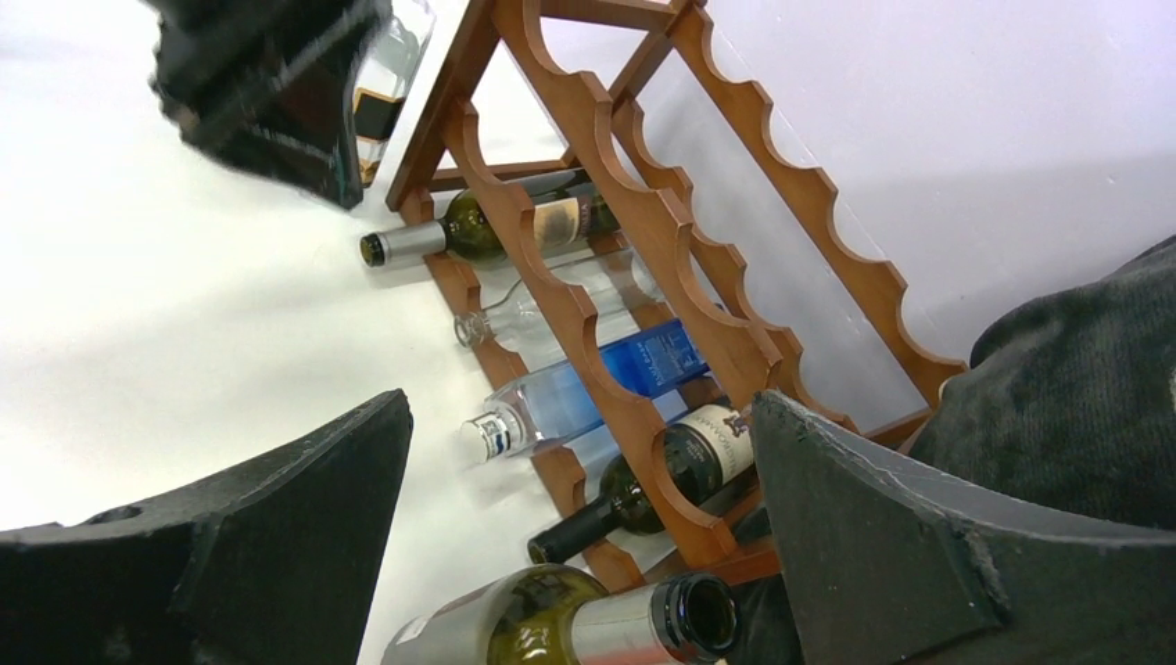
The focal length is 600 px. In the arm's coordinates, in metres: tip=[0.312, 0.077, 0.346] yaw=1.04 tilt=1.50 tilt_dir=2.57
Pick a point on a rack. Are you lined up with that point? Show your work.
Rack: pixel (749, 347)
Where the gripper would land, going straight down: (307, 612)
Gap right in the picture ≈ 0.159 m
Gap up in the picture ≈ 0.115 m
Picture right, in the arm's axes = (cos(yaw), sin(yaw)) = (cos(1.04), sin(1.04)) = (0.506, 0.862)
Picture up, in the arm's axes = (-sin(yaw), cos(yaw)) = (-0.862, 0.506)
Move = gap right · picture right + gap up · picture up = 0.159 · (0.506, 0.862) + 0.115 · (-0.862, 0.506) = (-0.019, 0.195) m
Goal = tip + move = (0.312, 0.077) + (-0.019, 0.195) = (0.293, 0.272) m
Length of the move = √((-0.019)² + 0.195²) = 0.196 m
Lined up (within 0.02 m)? 0.196 ≥ 0.02, so no
